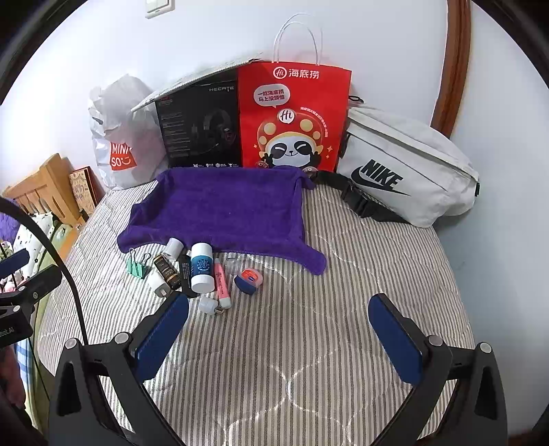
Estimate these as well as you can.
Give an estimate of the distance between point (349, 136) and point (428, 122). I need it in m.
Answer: About 0.313 m
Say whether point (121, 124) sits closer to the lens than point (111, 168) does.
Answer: Yes
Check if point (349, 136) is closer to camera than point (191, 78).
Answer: No
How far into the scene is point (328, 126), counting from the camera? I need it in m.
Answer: About 0.411 m
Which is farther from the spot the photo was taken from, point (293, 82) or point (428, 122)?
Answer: Point (428, 122)
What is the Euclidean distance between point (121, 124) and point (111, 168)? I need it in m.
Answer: About 0.141 m
